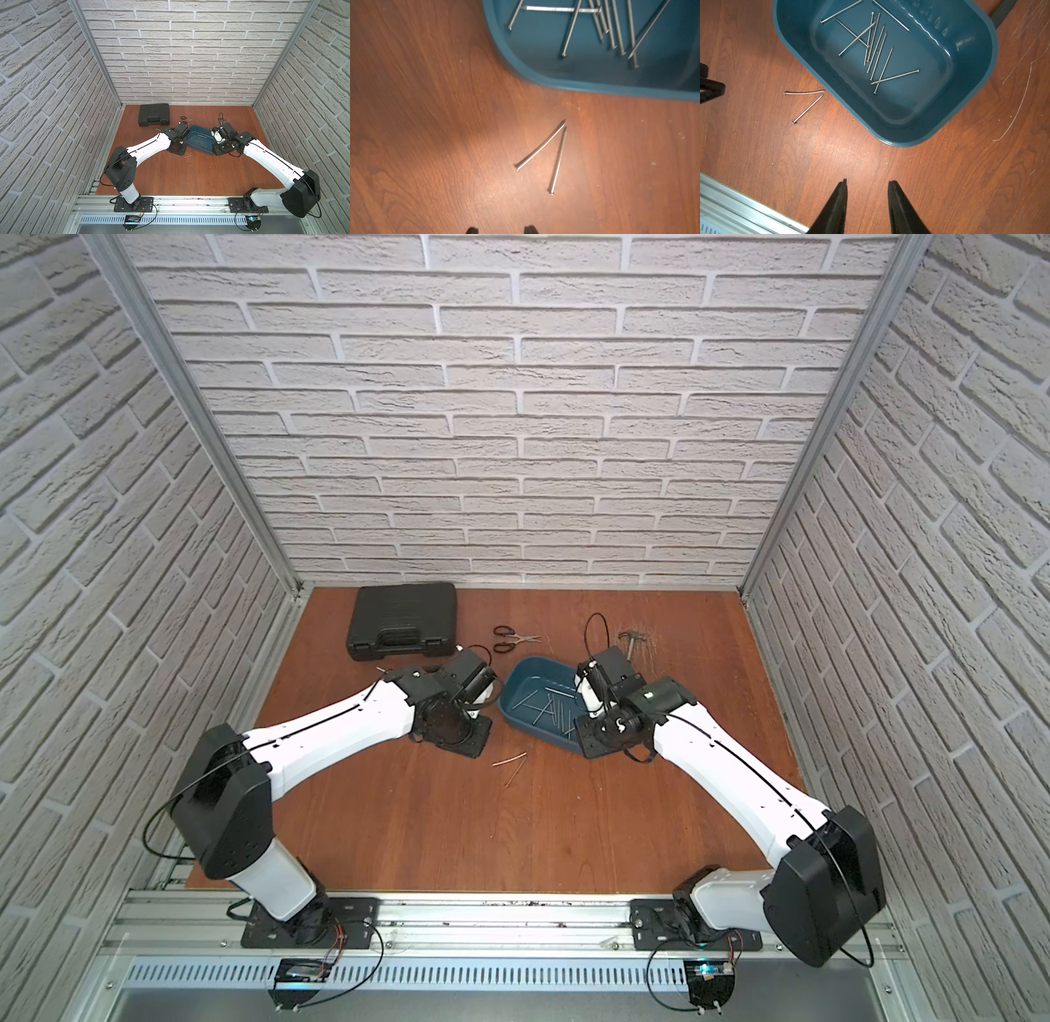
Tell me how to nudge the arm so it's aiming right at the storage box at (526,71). Roughly 0.014 meters to the right and 0.079 meters up.
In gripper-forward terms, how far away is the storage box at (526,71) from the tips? It's 0.039 meters.
